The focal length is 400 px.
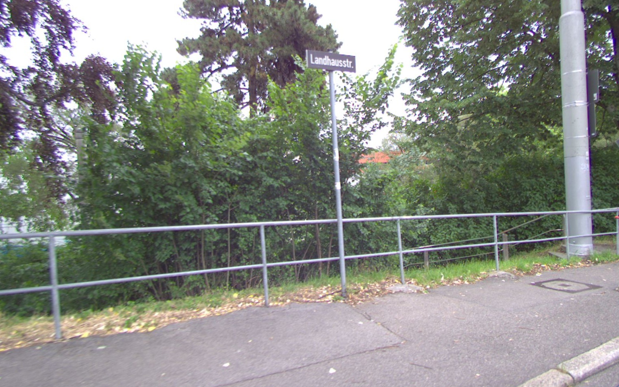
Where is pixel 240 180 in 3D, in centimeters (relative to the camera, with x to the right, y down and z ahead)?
(-121, -22, 710)

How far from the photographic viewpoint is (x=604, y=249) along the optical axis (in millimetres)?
8595

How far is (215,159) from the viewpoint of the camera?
18.5 ft

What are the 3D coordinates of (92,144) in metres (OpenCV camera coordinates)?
(-3.20, -0.69, 5.86)

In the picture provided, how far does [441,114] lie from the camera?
37.5 feet

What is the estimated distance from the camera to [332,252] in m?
6.84

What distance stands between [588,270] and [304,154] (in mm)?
5068

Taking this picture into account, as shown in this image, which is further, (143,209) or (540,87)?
(540,87)

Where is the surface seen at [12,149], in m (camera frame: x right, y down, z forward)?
(-6.00, -0.86, 8.03)

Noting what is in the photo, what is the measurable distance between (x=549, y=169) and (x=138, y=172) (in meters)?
11.7

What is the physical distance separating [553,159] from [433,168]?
335 cm

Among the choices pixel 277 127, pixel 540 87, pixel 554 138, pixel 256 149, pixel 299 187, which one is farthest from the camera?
pixel 554 138

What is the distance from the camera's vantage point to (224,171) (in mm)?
5985

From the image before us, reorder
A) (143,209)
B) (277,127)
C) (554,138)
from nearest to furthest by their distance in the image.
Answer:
(143,209) → (277,127) → (554,138)

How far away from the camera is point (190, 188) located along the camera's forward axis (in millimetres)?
6405

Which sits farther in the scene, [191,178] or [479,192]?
[479,192]

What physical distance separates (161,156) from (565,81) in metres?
7.66

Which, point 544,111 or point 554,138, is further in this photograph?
point 554,138

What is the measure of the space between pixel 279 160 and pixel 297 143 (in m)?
0.43

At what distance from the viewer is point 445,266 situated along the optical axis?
12612 mm

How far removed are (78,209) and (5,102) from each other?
4817 millimetres

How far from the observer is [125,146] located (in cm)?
605

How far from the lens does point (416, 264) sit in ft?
39.0
